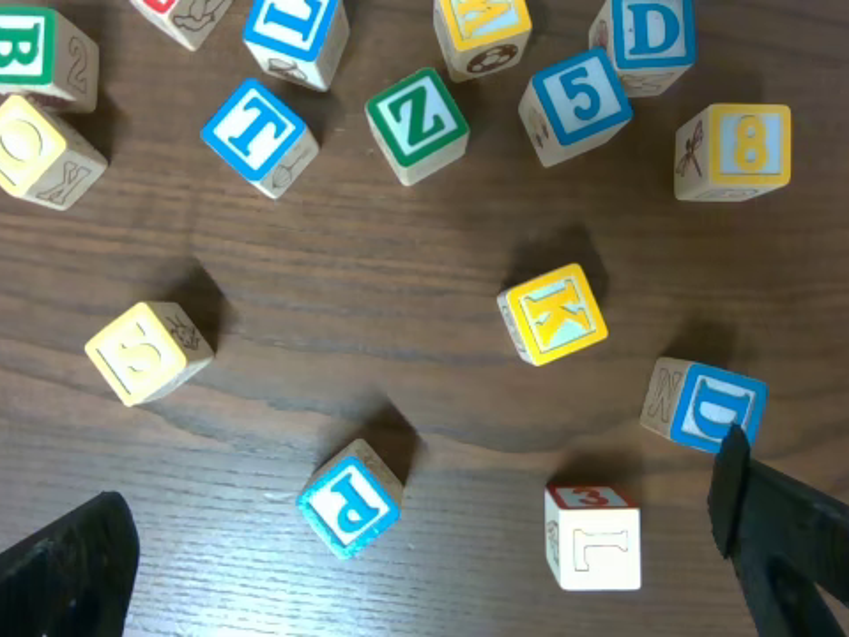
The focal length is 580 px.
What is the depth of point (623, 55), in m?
0.212
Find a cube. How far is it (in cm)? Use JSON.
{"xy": [351, 498], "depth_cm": 21.4}
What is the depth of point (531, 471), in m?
0.243
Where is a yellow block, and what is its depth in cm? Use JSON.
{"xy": [16, 144], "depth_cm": 21.7}
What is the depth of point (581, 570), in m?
0.212
